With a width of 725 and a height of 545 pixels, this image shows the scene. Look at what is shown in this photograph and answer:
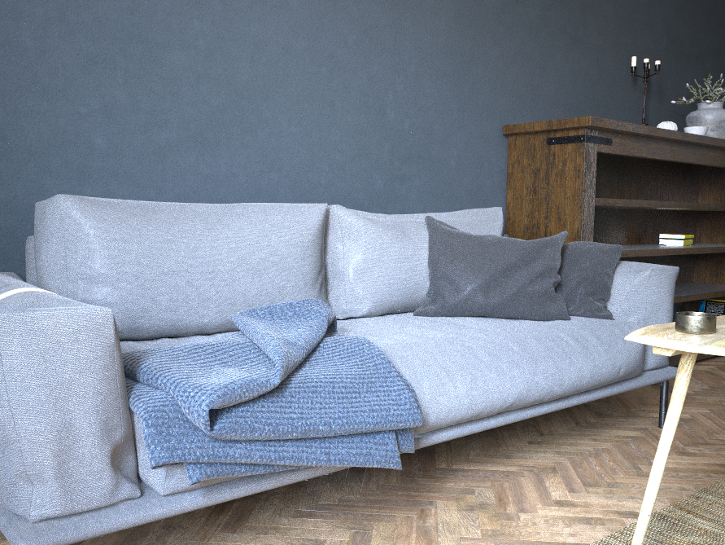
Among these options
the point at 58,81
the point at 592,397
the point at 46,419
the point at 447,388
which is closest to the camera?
the point at 46,419

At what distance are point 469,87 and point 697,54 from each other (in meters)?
2.10

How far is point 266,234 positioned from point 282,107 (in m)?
0.64

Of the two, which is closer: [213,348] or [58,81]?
[213,348]

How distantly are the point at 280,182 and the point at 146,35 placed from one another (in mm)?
647

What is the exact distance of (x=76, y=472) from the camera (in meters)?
1.25

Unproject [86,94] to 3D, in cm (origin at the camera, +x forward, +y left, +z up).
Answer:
(210, 80, 52)

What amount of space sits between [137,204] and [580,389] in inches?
54.1

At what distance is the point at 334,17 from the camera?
8.69 ft

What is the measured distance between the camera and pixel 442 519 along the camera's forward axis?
181 cm

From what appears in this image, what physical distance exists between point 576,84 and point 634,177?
0.68 metres

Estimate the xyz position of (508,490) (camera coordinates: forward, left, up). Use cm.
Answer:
(201, -41, -61)

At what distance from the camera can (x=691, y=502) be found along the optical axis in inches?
76.2

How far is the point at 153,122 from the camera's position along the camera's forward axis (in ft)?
7.33

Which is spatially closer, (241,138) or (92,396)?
(92,396)

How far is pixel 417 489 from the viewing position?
2004 millimetres

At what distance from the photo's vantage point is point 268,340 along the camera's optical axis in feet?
5.14

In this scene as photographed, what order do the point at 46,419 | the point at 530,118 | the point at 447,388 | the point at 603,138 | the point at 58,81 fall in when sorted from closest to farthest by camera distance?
the point at 46,419 < the point at 447,388 < the point at 58,81 < the point at 603,138 < the point at 530,118

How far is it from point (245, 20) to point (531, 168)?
1438 millimetres

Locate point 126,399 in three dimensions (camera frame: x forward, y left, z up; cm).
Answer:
(135, 44, -24)

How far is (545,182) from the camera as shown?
315cm

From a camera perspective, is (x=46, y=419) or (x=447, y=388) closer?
(x=46, y=419)

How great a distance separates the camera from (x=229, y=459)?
1.32 meters
